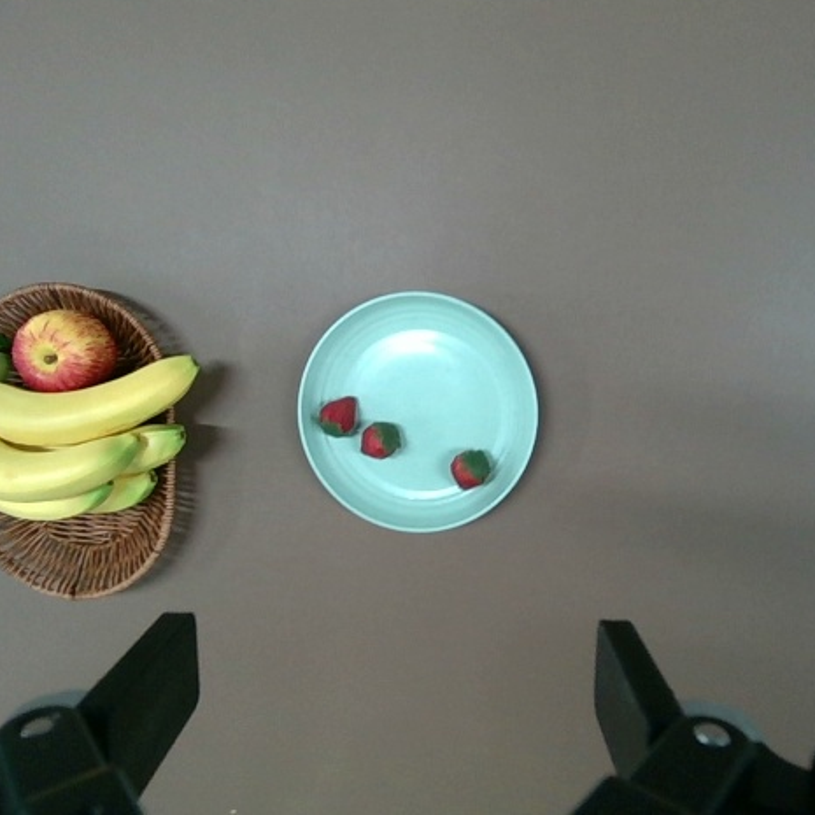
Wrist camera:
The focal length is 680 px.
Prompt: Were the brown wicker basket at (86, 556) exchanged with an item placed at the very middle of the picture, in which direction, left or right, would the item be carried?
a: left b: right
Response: a

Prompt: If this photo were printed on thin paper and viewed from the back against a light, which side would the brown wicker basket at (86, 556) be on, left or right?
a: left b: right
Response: b

